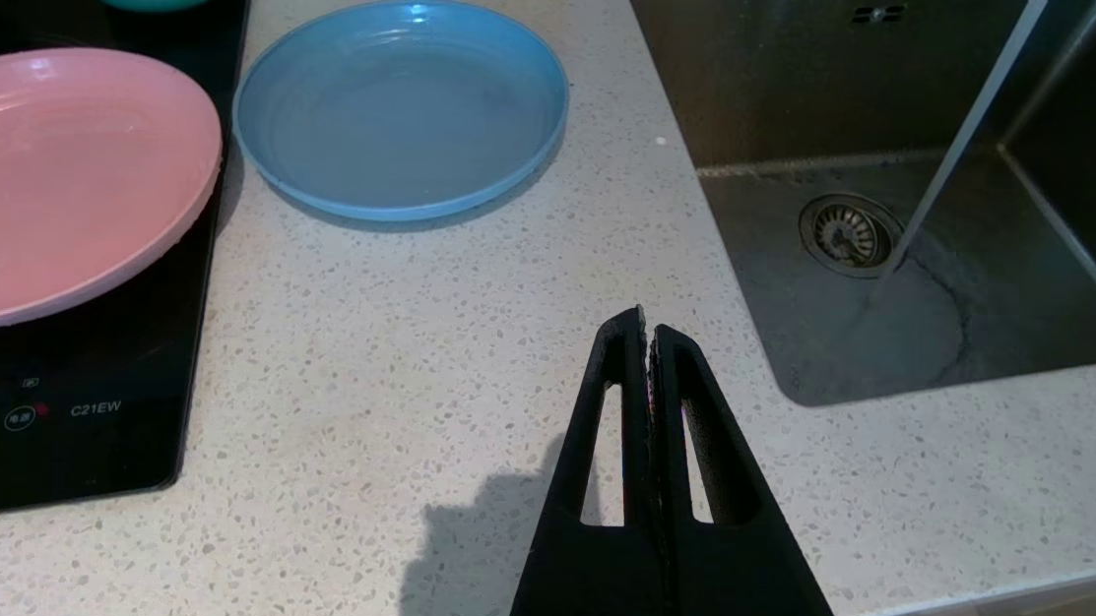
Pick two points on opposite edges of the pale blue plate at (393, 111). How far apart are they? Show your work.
Physical span ≈ 18.9 cm
Opposite edges: (232, 114), (566, 108)
Span in pixels = √((566 − 232)² + (114 − 108)²) = 334 px
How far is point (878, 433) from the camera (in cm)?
30.6
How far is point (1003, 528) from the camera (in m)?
0.285
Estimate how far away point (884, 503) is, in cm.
28.8
